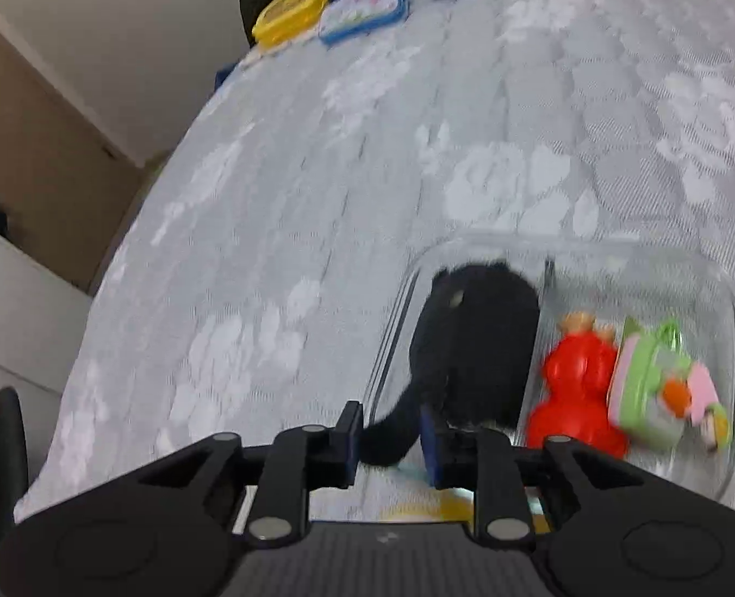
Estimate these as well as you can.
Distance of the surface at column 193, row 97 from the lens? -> Around 1.512 meters.
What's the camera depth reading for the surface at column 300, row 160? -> Estimated at 0.422 meters.
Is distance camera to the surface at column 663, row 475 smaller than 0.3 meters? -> Yes.
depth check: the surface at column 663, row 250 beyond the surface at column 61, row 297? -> No.
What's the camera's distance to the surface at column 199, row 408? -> That's 0.317 meters.
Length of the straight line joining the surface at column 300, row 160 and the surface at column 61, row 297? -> 1.261 meters
